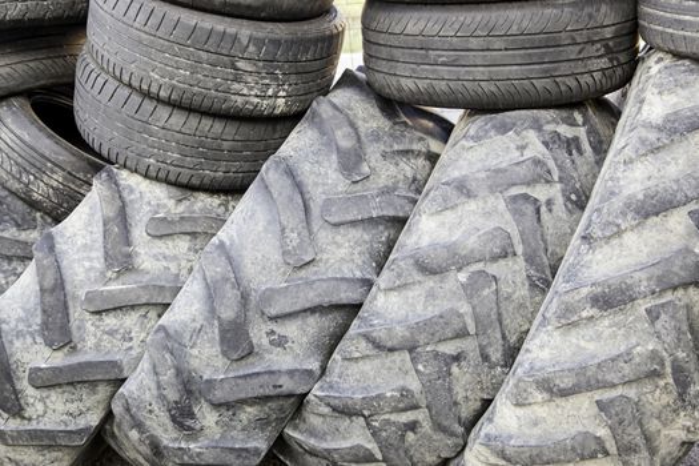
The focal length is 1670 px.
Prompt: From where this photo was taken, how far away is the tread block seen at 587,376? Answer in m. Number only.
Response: 3.143

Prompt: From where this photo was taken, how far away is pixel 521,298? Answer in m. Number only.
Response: 3.320

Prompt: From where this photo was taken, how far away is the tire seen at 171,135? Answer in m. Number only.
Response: 3.693

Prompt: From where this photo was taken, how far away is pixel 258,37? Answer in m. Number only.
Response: 3.609

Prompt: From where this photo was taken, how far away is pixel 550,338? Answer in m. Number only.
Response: 3.177

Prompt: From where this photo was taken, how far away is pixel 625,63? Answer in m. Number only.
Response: 3.487

